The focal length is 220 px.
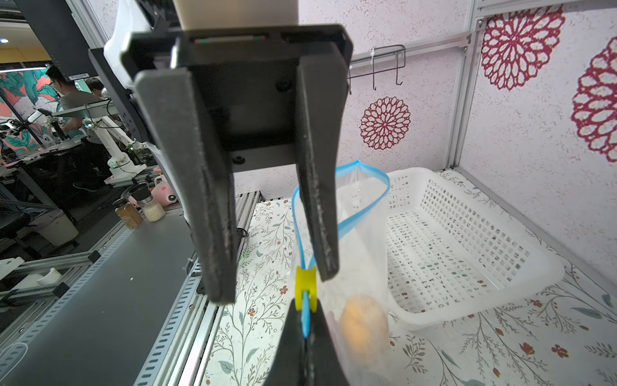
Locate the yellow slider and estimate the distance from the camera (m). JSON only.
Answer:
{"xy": [305, 284], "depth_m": 0.089}

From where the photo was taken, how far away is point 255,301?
1.549 feet

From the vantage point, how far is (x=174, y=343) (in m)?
0.427

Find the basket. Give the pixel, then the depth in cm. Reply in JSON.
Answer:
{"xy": [468, 240], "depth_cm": 45.6}

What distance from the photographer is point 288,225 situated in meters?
0.657

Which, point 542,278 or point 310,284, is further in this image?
point 542,278

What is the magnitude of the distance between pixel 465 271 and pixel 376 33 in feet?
1.999

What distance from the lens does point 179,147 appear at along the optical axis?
2.89 inches

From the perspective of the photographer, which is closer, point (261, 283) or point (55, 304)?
point (261, 283)

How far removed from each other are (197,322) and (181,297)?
0.314 feet

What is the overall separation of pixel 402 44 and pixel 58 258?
1.239m

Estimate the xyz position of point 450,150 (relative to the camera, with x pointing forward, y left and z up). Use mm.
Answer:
(772, -514, 123)

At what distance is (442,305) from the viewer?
394 mm

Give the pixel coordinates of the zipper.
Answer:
(384, 179)

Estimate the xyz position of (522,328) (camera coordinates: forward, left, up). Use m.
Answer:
(0.345, -0.347, -0.213)

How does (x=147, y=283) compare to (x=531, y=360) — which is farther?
(x=147, y=283)

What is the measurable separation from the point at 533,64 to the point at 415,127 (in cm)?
30.2

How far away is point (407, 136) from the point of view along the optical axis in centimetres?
76.0

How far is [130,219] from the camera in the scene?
2.588 feet

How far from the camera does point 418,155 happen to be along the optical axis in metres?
0.794
